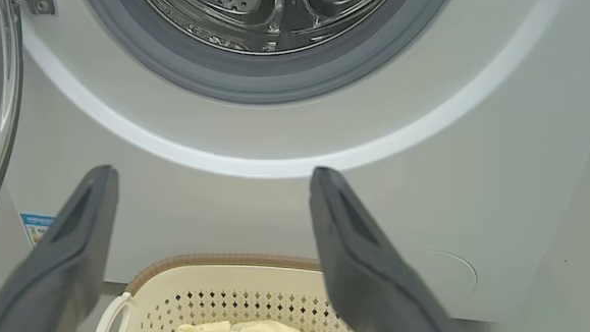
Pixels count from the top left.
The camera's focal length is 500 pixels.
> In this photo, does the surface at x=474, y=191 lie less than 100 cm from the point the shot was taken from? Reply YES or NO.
YES.
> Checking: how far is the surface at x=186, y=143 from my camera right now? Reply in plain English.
The surface at x=186, y=143 appears at a camera distance of 50.5 cm.
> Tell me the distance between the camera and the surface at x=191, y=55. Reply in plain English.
The surface at x=191, y=55 lies at roughly 44.9 cm from the camera.
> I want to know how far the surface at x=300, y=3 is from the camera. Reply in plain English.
From the lens, the surface at x=300, y=3 is about 44.4 cm away.
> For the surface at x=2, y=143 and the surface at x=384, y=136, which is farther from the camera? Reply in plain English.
Seen from the camera, of the surface at x=2, y=143 and the surface at x=384, y=136 the further one is the surface at x=384, y=136.
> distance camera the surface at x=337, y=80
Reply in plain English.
The camera is separated from the surface at x=337, y=80 by 45.5 cm.
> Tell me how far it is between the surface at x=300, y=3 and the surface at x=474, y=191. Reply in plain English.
The real-world distance between the surface at x=300, y=3 and the surface at x=474, y=191 is approximately 23.7 cm.
